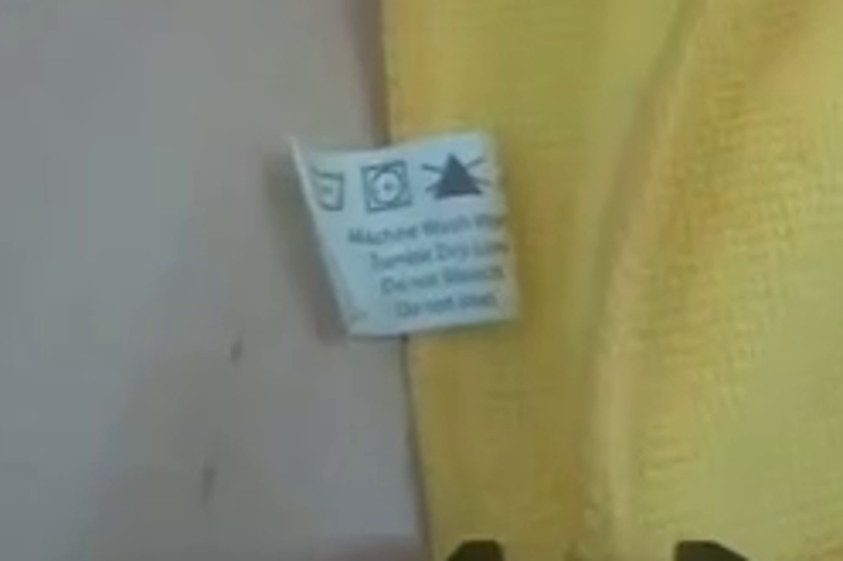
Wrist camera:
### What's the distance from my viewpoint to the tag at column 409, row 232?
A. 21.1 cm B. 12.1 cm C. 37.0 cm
B. 12.1 cm

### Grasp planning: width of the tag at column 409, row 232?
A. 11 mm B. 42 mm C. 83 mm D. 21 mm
D. 21 mm

